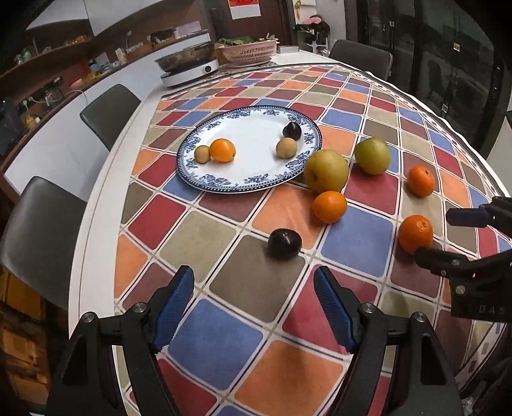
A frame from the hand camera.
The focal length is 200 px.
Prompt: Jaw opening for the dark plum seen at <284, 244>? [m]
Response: Approx. 0.030 m.

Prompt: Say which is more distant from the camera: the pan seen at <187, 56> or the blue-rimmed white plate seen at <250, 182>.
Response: The pan.

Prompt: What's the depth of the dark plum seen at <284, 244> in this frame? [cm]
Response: Approx. 16.3 cm.

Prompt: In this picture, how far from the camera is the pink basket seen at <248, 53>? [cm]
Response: Approx. 54.3 cm.

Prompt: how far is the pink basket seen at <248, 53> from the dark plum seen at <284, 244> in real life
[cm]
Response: Approx. 74.1 cm.

